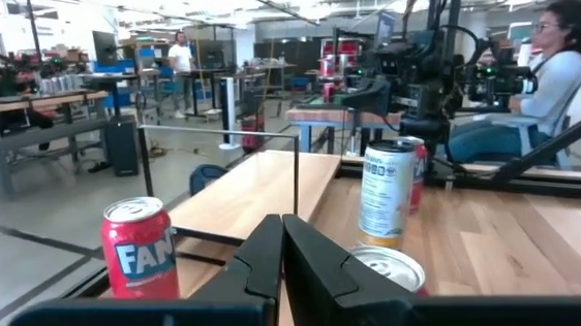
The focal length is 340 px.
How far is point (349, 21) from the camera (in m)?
4.681
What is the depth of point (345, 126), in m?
1.807
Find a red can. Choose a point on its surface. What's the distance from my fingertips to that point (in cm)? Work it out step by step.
Where the fingertips would meet: at (283, 230), depth ≈ 11.0 cm
Red can: at (136, 229), depth ≈ 29.7 cm
Forward = object depth - fingertip depth = 29.7 - 11.0 = 18.7 cm
Right of the fingertips ≈ -11.3 cm
Down from the fingertips ≈ 3.2 cm
Straight-line distance = √(forward² + right² + down²) = √(18.7² + (-11.3)² + 3.2²) = 22.1 cm
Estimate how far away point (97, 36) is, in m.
4.128
